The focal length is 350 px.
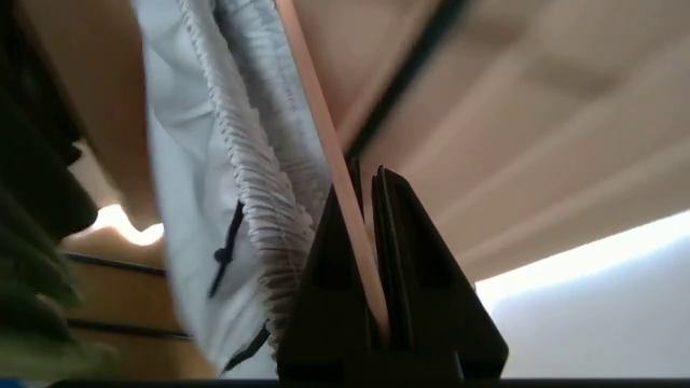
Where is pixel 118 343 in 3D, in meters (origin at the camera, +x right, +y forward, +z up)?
(-0.566, 0.869, -0.377)

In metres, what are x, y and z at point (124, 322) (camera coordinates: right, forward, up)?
(-0.562, 0.889, -0.332)

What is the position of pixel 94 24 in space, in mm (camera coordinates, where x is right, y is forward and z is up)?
(-313, 434, 215)

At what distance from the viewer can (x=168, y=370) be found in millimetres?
894

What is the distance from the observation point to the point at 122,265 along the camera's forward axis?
93.2 centimetres

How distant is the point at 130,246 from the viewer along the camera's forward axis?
3.142 feet

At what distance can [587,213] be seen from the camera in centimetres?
84.7

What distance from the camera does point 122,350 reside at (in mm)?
868

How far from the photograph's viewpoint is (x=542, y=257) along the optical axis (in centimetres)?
105.2

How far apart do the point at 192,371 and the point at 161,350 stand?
0.098 m

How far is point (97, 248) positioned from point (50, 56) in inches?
25.00

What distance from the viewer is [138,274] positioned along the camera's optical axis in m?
0.941

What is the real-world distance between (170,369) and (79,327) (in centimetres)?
24.5

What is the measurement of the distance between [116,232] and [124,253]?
6.4cm

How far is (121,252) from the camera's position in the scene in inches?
37.13

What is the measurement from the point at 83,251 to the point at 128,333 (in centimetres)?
24.9

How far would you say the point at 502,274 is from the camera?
3.718 feet
